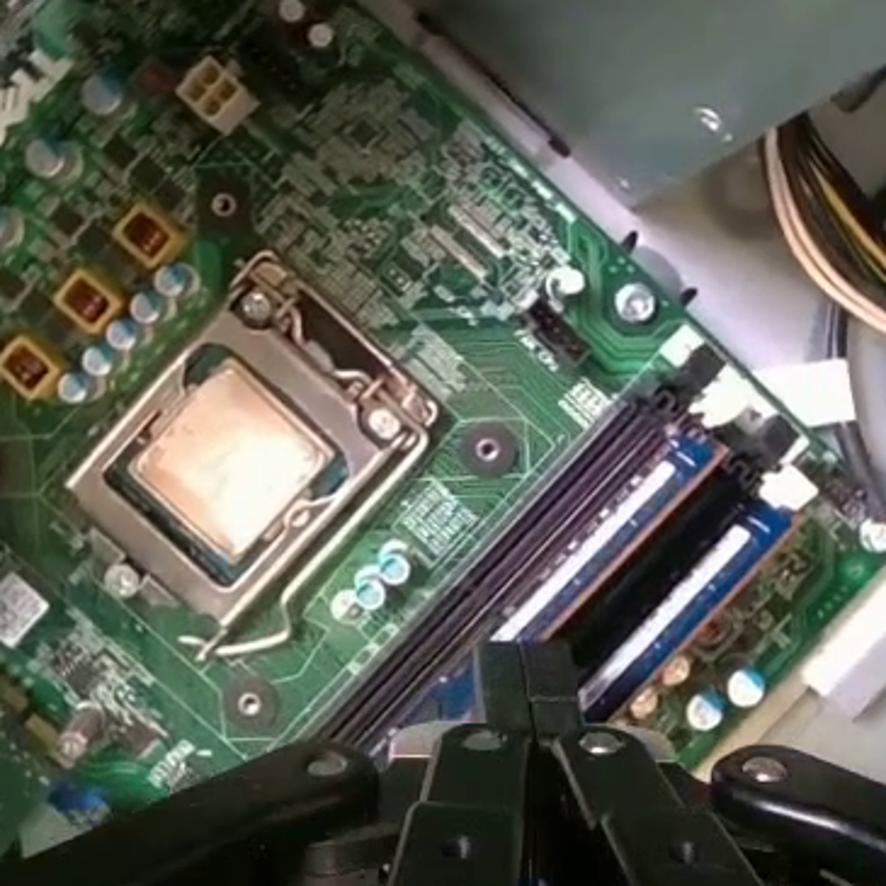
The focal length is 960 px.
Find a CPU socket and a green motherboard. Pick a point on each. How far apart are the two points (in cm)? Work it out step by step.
CPU socket: pixel (282, 423), depth ≈ 19.6 cm
Green motherboard: pixel (146, 178), depth ≈ 19.8 cm
Offset in the image plane ≈ 5.8 cm
Depth offset = 19.8 − 19.6 = 0.2 cm
Total distance = √(offset in the image plane² + depth offset²) = √(5.8² + 0.2²) = 5.8 cm
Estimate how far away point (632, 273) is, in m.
0.201
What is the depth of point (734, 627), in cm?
19.9
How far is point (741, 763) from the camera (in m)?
0.107
